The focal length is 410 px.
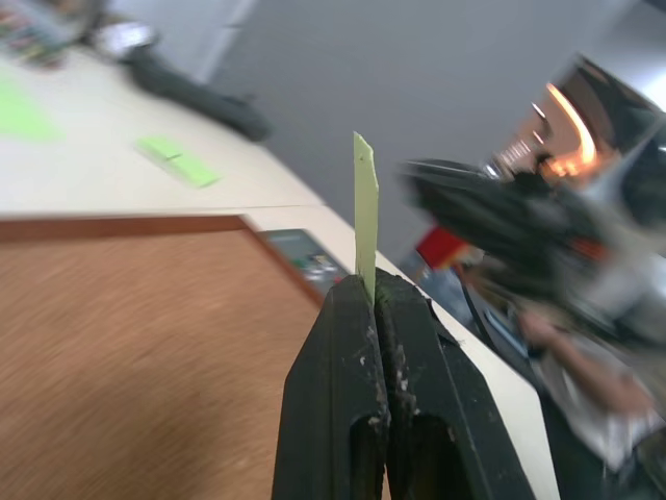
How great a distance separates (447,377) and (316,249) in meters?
0.390

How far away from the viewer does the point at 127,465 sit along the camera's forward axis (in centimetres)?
14.3

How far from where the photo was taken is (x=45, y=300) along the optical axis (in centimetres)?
17.5

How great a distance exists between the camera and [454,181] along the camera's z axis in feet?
0.619

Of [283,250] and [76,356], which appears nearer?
[76,356]

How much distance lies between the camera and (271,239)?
398 mm

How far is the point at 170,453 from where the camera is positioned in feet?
0.511

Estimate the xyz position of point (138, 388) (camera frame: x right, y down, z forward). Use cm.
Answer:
(-8.1, 5.7, 17.0)

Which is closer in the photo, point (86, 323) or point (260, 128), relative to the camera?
point (86, 323)

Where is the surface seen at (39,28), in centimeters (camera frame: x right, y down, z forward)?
(-27.2, -20.8, 37.2)

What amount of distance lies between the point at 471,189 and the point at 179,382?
0.161 m

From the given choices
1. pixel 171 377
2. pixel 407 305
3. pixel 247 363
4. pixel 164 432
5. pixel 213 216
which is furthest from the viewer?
pixel 213 216

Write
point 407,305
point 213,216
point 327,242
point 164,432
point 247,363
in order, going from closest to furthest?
point 407,305 < point 164,432 < point 247,363 < point 213,216 < point 327,242

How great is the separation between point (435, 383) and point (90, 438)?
137 mm

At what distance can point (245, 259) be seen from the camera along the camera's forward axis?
12.44 inches

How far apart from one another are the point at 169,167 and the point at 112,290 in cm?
22.8

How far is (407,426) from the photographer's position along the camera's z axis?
58mm

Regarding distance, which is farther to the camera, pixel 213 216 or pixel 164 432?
pixel 213 216

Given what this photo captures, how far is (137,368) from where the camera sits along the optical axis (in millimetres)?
178

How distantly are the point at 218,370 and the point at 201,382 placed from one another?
1.4 centimetres

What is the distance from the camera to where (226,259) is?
299 mm

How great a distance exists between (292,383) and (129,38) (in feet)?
2.063

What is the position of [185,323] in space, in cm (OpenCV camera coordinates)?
(-7.9, 3.8, 21.9)
